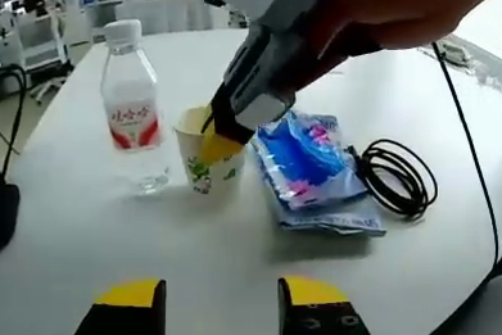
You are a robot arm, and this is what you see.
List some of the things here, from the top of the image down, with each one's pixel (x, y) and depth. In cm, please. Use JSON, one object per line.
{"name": "clear plastic water bottle", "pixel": [129, 78], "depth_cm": 21.0}
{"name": "blue plastic package", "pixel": [303, 159], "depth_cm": 29.0}
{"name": "paper cup", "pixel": [221, 177], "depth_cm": 25.4}
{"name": "coiled black cable", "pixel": [389, 177], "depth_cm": 30.4}

